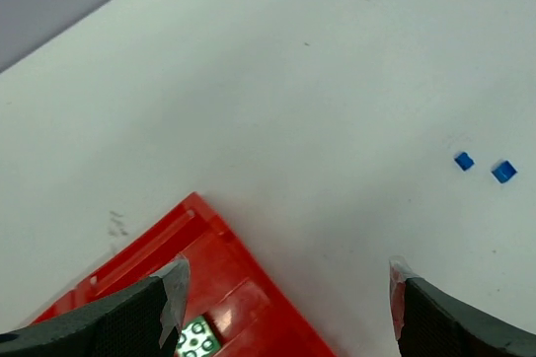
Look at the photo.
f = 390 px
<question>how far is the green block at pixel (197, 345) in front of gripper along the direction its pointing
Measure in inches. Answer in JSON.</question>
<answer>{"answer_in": 1.6}</answer>
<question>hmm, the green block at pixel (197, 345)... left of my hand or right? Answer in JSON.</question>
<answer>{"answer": "left"}</answer>
